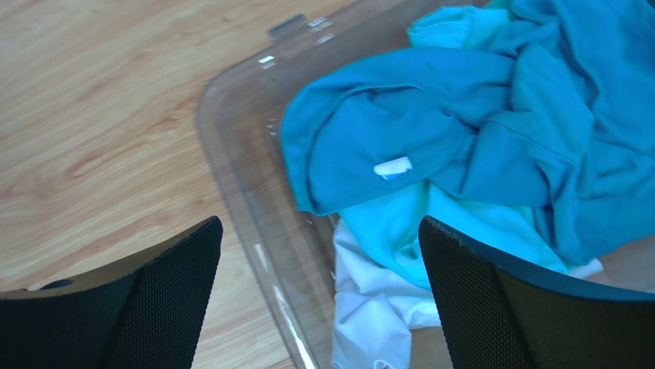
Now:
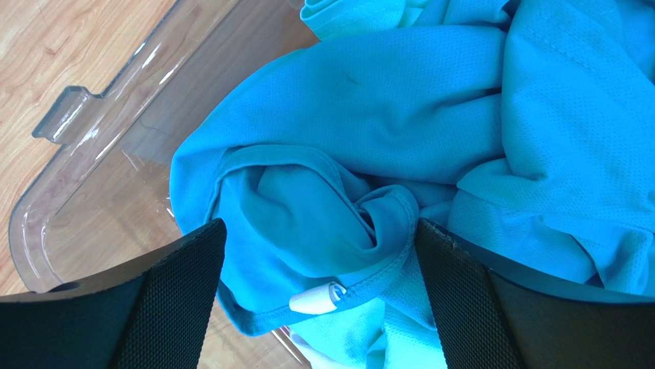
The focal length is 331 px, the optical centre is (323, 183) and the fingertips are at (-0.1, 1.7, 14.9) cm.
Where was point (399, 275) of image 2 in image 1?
[450, 160]
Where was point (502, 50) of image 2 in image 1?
[513, 67]
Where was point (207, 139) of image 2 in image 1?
[338, 78]
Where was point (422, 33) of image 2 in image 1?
[474, 51]
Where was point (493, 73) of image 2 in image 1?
[507, 76]
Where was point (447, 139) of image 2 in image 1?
[481, 100]
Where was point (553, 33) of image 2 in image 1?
[539, 62]
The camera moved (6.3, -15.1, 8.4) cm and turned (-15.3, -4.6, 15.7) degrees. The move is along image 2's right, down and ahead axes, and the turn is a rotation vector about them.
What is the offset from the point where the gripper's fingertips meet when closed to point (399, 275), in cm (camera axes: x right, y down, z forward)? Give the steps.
Match in image 1: (450, 160)
Lens distortion: small
With the camera's turn undone = (450, 160) rotated by (15.3, 4.6, -15.7) degrees = (467, 23)
Shift in y = 23 - 275 = -252 px
Pixels from centre = 23 - 183 = -160 px
Depth = (focal length × move down - pixels from centre × move ahead) / shift = (331 × (-15.1) - (-160) × 8.4) / (-252) = (-4998.1 - (-1344)) / (-252) = -3654.1 / (-252) = 14.5 cm
Right of the camera = (x - centre x) × depth / focal length = (399 - 323) × 14.5 / 331 = 3.3 cm
Down from the camera = (y - centre y) × depth / focal length = (275 - 183) × 14.5 / 331 = 4.0 cm
From the fingertips = (right, down, depth) - fingertips = (3.3, 4.0, 14.5) - (-0.1, 1.7, 14.9) = (3.4, 2.3, -0.4) cm
If I closed now, would that point be between the fingertips? maybe
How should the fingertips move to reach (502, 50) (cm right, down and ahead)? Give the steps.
Match in image 1: (513, 67)
Lens distortion: small
With the camera's turn undone = (513, 67) rotated by (15.3, 4.6, -15.7) degrees = (526, -121)
Shift in y = -121 - 50 = -171 px
Pixels from centre = -121 - 183 = -304 px
Depth = (focal length × move down - pixels from centre × move ahead) / shift = (331 × (-15.1) - (-304) × 8.4) / (-171) = (-4998.1 - (-2553.6)) / (-171) = -2444.5 / (-171) = 14.3 cm
Right of the camera = (x - centre x) × depth / focal length = (502 - 323) × 14.3 / 331 = 7.7 cm
Down from the camera = (y - centre y) × depth / focal length = (50 - 183) × 14.3 / 331 = -5.7 cm
From the fingertips = (right, down, depth) - fingertips = (7.7, -5.7, 14.3) - (-0.1, 1.7, 14.9) = (7.8, -7.4, -0.6) cm
If I closed now, would that point be between the fingertips? no
